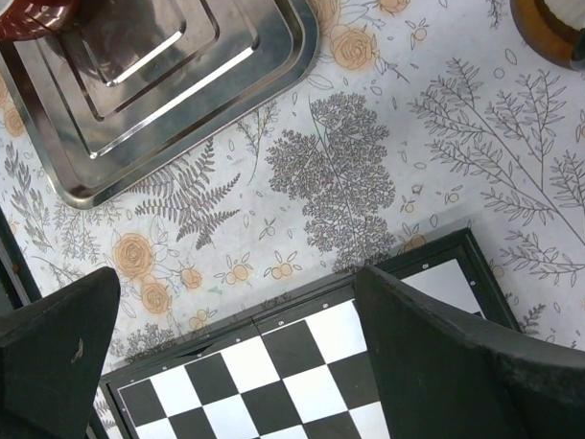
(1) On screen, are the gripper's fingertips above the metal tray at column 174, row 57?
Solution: No.
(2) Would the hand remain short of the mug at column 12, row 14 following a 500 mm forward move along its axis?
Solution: no
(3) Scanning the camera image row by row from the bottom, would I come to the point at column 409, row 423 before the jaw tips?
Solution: Yes.
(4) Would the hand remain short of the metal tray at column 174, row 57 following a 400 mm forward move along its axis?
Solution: no
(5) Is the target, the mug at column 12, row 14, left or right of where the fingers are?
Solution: Confirmed: left.
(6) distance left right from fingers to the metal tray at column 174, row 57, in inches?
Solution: Just about 2.0 in left.
